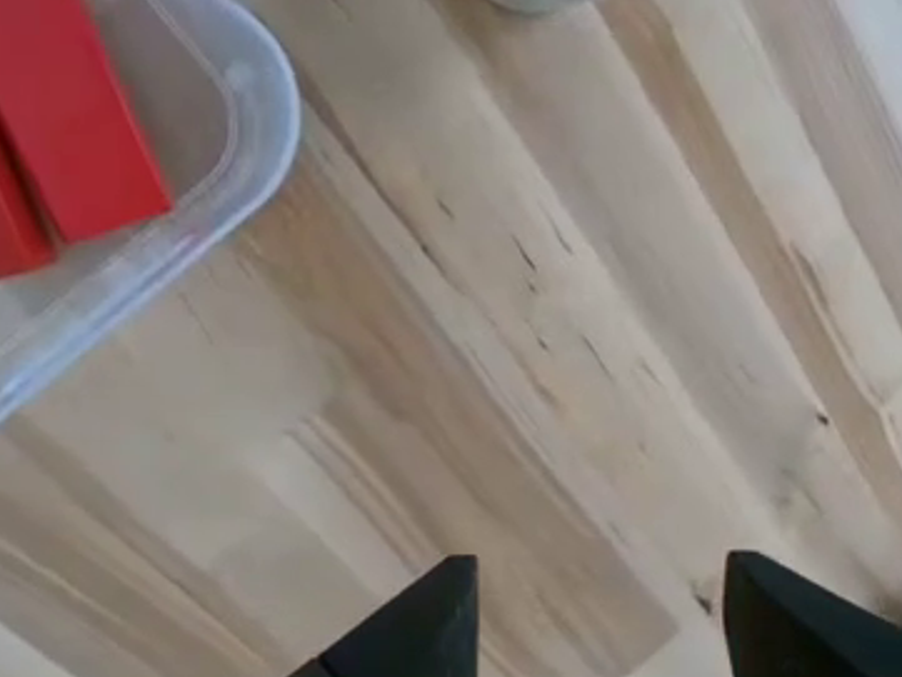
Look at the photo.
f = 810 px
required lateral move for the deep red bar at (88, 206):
left
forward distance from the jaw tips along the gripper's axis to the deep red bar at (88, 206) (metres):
0.119
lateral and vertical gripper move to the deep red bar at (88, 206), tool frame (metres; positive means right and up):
[-0.126, 0.041]
